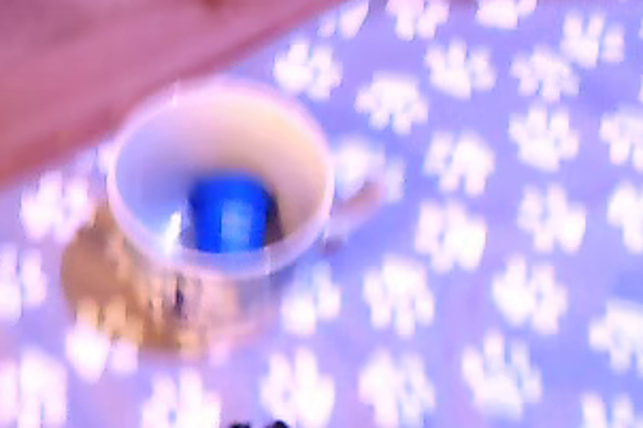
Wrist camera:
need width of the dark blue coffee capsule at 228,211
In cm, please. Probably around 3.2 centimeters.
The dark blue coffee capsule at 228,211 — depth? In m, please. The dark blue coffee capsule at 228,211 sits about 0.360 meters away.
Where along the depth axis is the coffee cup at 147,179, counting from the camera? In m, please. Approximately 0.359 meters.
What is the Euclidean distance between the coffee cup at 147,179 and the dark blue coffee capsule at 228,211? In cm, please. Straight line: 3.3 centimeters.
